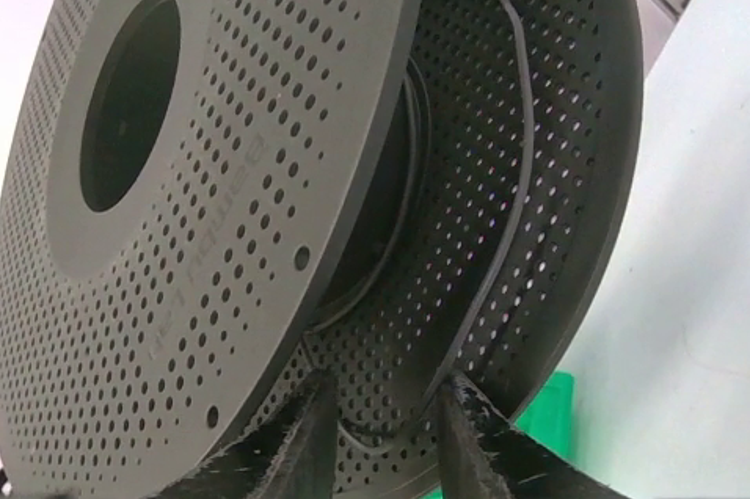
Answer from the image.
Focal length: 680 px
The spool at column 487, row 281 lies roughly 0.032 m from the fingertips.
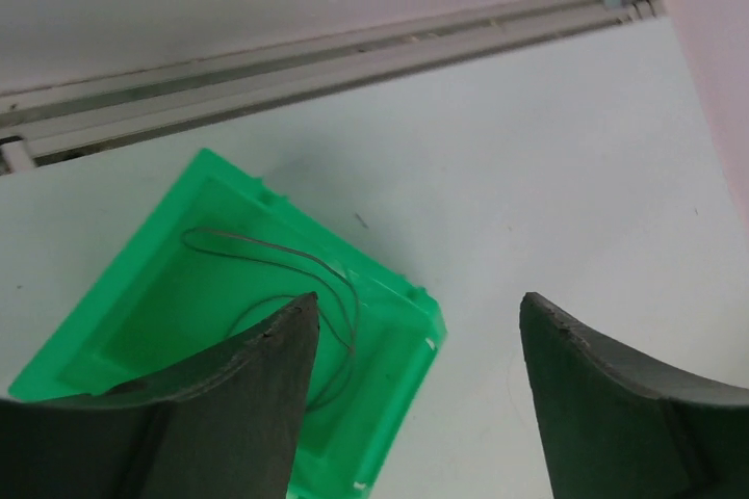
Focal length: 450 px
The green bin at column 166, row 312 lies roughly 0.178 m from the fingertips.
